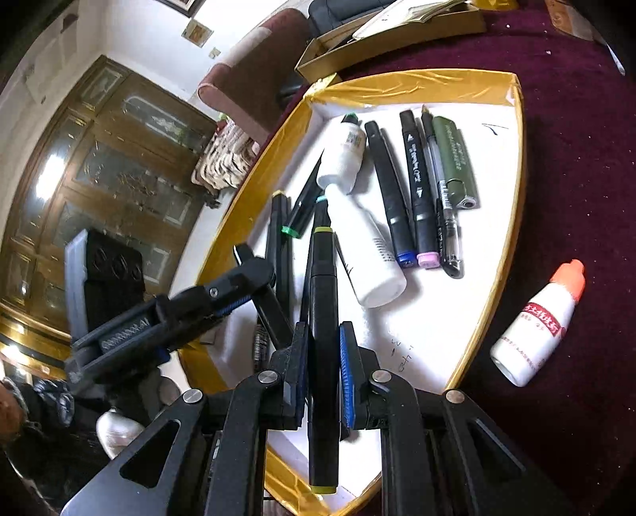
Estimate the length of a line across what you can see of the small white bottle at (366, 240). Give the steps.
Actual size ≈ 2.7 cm
Edges: (340, 251), (381, 234)
Size in the image = √((381 - 340)² + (251 - 234)²) = 44 px
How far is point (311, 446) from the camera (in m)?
0.087
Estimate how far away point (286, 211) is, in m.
0.224
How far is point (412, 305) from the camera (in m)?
0.133
